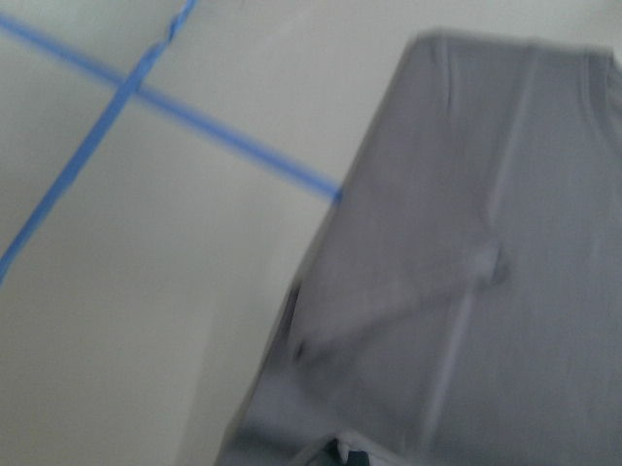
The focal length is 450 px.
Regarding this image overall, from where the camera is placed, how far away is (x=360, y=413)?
0.914 ft

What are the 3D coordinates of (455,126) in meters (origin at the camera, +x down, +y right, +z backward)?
(-0.083, 0.110, -0.346)

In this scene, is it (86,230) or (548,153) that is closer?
(86,230)

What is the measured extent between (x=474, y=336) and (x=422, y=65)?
0.21 meters

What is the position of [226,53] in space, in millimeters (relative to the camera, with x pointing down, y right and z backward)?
(-133, -62, -330)

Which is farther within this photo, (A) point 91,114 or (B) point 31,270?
(A) point 91,114

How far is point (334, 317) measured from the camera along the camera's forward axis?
29.1cm

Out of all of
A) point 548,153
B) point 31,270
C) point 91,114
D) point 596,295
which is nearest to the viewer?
point 31,270

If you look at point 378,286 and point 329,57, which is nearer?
point 378,286

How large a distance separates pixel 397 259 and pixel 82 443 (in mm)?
219

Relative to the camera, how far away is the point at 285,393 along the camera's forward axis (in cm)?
27.4

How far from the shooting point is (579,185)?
352 mm

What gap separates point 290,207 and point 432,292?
113 mm

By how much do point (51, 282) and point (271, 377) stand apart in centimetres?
14.3

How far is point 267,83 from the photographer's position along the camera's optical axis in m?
0.33

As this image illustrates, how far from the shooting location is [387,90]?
0.34m

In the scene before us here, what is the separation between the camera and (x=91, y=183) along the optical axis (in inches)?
11.34

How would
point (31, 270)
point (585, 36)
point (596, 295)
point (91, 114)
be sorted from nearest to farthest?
point (31, 270)
point (91, 114)
point (596, 295)
point (585, 36)

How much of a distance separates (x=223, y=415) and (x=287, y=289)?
0.274ft

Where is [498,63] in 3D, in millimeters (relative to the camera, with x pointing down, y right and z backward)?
(-141, 153, -370)

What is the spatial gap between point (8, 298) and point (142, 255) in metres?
0.08

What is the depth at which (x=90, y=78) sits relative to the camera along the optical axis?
30.7cm

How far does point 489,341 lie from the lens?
305mm
